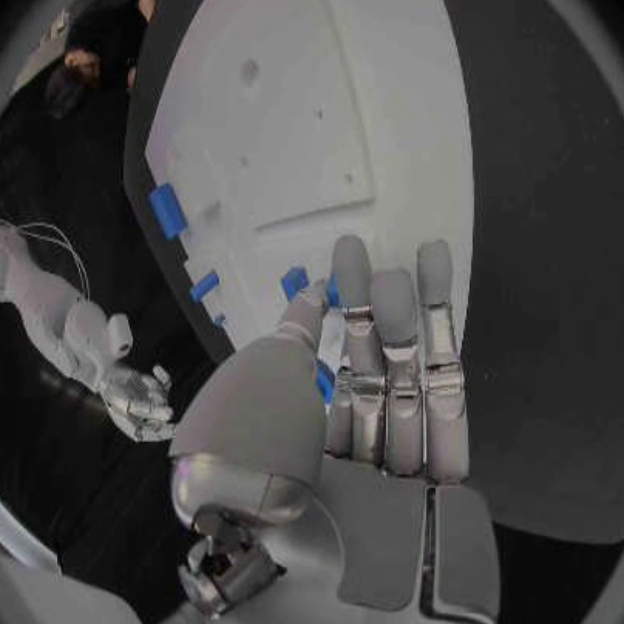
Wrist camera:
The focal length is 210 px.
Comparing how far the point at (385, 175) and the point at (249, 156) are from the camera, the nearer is the point at (385, 175).
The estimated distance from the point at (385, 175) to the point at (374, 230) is 27mm.
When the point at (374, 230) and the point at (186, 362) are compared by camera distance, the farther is the point at (186, 362).
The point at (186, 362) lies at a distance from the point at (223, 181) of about 1218mm.
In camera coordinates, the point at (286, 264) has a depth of 167mm.
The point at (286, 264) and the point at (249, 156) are 72mm apart.
